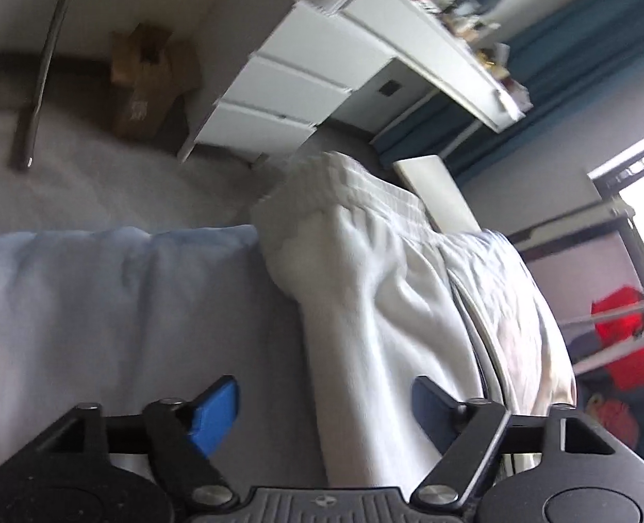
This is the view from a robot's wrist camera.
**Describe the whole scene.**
A black gripper with blue pads is held above a bed with a pale blue-grey cover, where a white garment with a gathered waistband is lying. Beyond the bed are a white desk with drawers, a cardboard box on a grey floor and a dark blue curtain. Some red fabric and part of a bright window are visible at the right.

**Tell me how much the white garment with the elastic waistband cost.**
I can't tell what the garment cost from a photo.

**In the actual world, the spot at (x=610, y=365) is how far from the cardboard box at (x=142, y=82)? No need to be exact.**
About 1675 millimeters.

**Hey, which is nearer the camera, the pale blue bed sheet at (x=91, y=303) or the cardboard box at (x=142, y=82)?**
The pale blue bed sheet, it seems.

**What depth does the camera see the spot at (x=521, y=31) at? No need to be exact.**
That's 1402 millimeters.

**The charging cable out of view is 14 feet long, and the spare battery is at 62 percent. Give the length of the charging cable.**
The charging cable is 14 feet long.

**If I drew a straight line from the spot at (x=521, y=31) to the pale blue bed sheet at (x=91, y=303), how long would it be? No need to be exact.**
It's about 1970 millimeters.

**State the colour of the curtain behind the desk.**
Dark blue.

